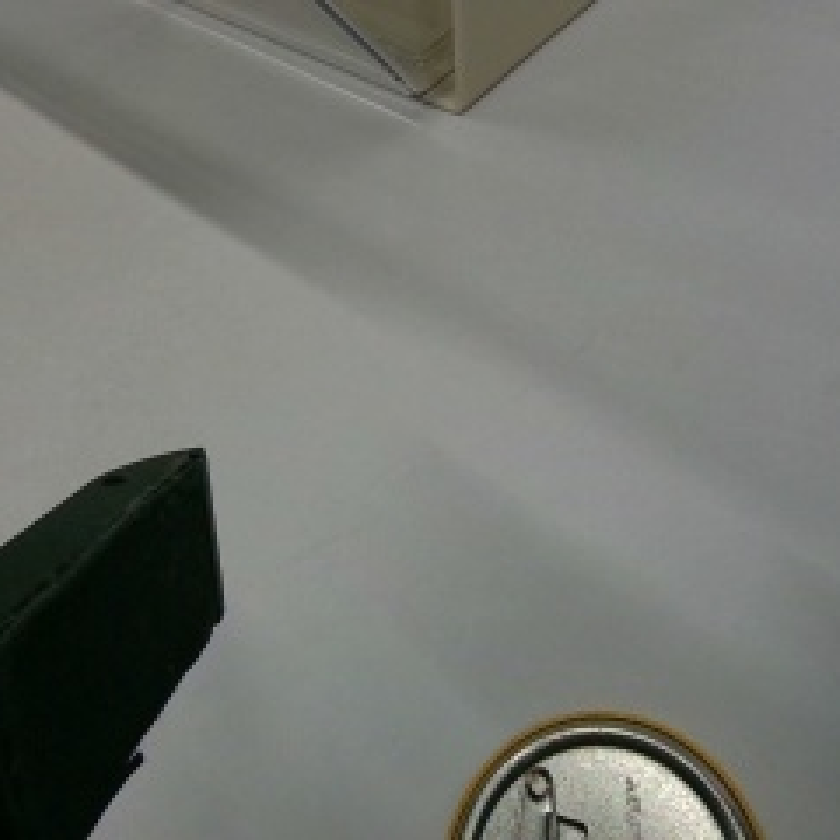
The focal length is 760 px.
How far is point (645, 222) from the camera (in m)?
0.168
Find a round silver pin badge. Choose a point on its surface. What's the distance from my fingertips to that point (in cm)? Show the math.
Where the fingertips would meet: pixel (573, 463), depth ≈ 11.2 cm
Round silver pin badge: pixel (603, 778), depth ≈ 10.8 cm
Forward = object depth − fingertip depth = 10.8 − 11.2 = -0.4 cm
Right of the fingertips ≈ 0.4 cm
Down from the fingertips ≈ 4.5 cm
Distance = √(forward² + right² + down²) = √((-0.4)² + 0.4² + 4.5²) = 4.5 cm
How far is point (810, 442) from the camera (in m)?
0.133
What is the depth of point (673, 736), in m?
0.111
